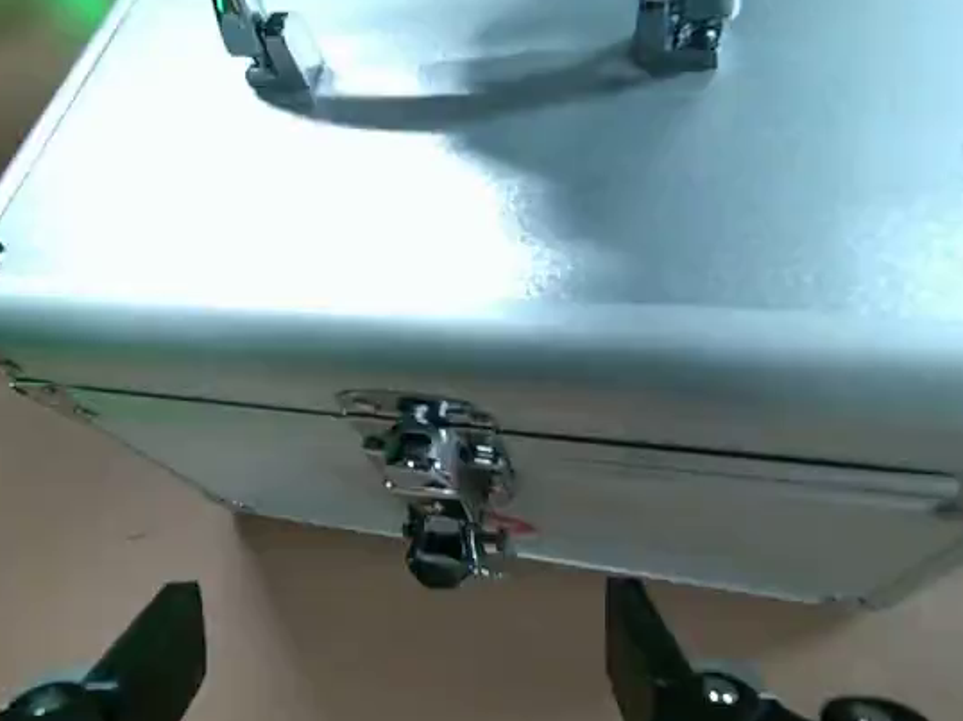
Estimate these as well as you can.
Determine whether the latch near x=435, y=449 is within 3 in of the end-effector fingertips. yes
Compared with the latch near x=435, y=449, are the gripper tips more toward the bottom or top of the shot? bottom
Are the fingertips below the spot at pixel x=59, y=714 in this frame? no
